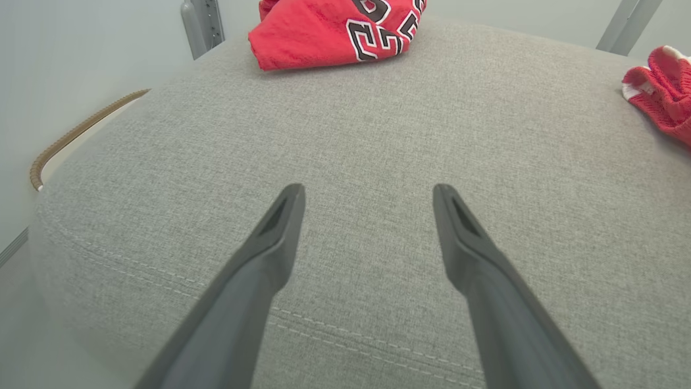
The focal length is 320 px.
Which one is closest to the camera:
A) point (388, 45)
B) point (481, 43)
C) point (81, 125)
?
point (388, 45)

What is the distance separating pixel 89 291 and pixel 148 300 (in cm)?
4.6

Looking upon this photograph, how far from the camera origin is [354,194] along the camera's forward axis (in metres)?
0.213

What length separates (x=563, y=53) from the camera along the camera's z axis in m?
0.374

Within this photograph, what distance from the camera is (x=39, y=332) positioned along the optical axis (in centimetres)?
46.1

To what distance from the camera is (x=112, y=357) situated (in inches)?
9.08

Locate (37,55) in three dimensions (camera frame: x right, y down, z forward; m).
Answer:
(-0.449, -0.202, 0.452)

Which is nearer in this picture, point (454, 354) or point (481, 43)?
point (454, 354)

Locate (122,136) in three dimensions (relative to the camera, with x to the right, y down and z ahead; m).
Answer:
(-0.172, -0.045, 0.248)

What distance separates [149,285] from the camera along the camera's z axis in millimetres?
198

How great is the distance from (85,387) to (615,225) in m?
0.605

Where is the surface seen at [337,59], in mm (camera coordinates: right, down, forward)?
(-7, -127, 296)

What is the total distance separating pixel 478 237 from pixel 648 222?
207 millimetres

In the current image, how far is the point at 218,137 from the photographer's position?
0.242m

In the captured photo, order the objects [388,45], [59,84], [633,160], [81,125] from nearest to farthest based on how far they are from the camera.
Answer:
1. [633,160]
2. [388,45]
3. [59,84]
4. [81,125]

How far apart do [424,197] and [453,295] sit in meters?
0.063

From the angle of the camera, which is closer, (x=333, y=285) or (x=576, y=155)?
(x=333, y=285)

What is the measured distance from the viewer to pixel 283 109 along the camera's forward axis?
264 millimetres

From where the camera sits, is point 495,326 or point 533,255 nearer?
point 495,326

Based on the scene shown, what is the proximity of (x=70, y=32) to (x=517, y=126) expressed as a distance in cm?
65.7

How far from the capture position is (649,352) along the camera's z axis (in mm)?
163

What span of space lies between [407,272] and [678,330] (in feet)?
0.507

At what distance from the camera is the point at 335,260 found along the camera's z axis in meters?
0.191
